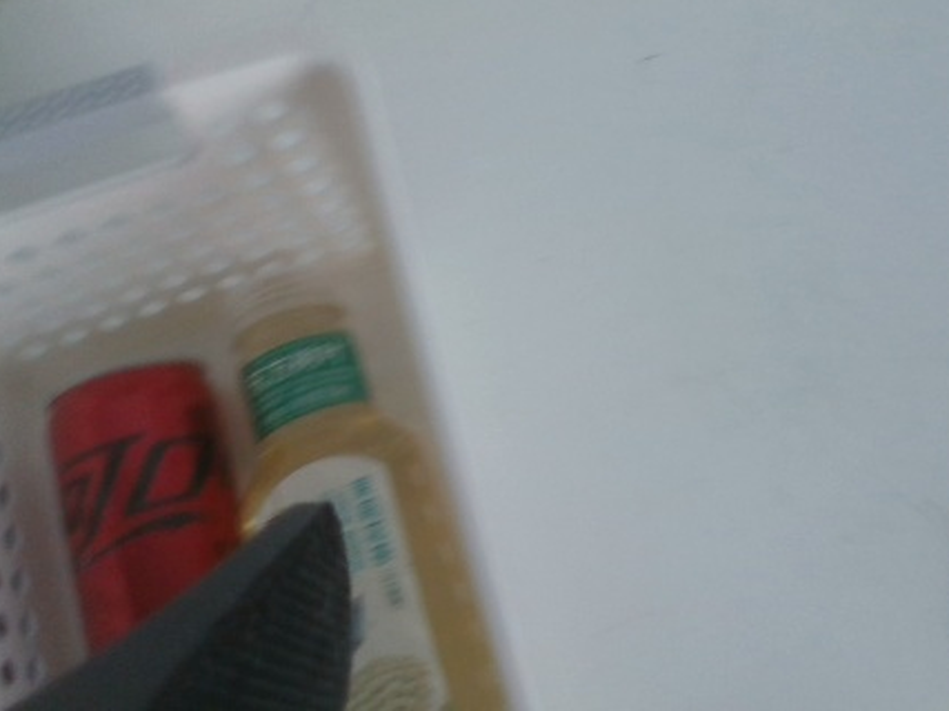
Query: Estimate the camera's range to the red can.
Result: 32.8 cm
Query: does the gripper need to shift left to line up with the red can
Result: yes
